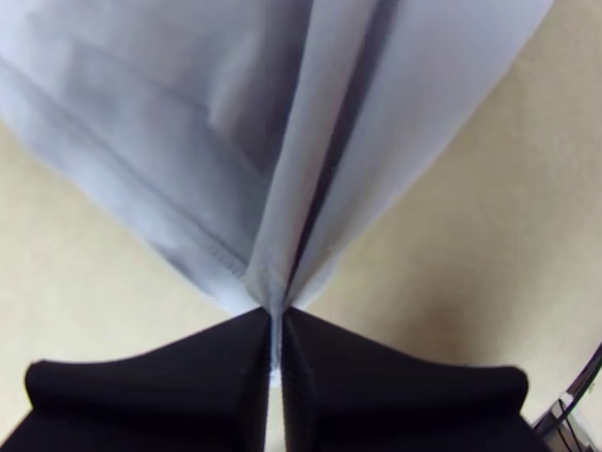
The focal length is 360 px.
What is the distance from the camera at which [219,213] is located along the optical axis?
4.65 inches

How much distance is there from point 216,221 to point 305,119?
4.5 cm

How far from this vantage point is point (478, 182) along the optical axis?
13.0cm

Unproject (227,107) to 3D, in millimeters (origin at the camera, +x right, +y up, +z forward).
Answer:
(-24, 39, 111)

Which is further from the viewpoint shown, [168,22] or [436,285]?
[436,285]

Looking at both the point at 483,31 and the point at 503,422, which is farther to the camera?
the point at 483,31

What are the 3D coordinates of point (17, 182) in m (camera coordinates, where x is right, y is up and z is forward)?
(-0.106, 0.016, 0.103)

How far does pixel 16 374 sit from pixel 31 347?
0.024 m

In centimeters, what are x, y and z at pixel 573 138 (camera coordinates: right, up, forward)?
(13.5, 4.2, 13.5)

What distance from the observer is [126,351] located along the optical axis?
0.401 feet

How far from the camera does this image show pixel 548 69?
0.126 metres

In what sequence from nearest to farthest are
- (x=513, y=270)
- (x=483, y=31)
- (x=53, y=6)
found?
1. (x=53, y=6)
2. (x=483, y=31)
3. (x=513, y=270)

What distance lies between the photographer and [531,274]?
144mm

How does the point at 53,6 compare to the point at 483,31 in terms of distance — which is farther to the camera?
the point at 483,31

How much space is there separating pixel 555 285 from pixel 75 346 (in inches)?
8.88

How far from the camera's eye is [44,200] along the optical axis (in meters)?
0.106

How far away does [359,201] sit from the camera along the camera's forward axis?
0.405ft

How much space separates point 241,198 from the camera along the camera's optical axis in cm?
11.9

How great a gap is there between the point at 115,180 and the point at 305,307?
81 millimetres

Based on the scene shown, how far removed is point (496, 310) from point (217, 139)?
0.457 ft

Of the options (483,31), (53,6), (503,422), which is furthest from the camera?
(483,31)

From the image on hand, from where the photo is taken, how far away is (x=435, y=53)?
117mm

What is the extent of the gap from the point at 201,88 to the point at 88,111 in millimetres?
42
